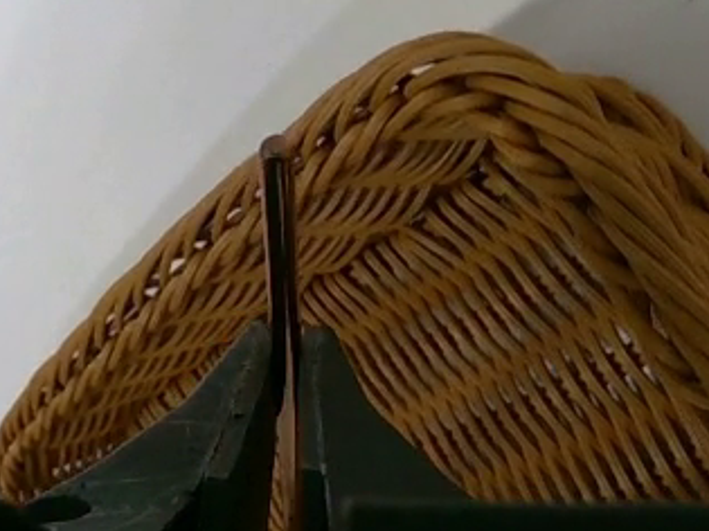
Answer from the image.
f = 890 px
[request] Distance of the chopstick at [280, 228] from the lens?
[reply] 5.3 inches.
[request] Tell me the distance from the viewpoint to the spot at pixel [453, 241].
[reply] 9.2 inches.
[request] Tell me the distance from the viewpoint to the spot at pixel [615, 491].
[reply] 8.7 inches.
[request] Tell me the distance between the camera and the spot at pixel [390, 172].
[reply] 8.1 inches.
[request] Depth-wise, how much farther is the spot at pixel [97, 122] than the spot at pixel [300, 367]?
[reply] 8.8 inches.
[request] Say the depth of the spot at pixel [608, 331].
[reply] 8.3 inches.
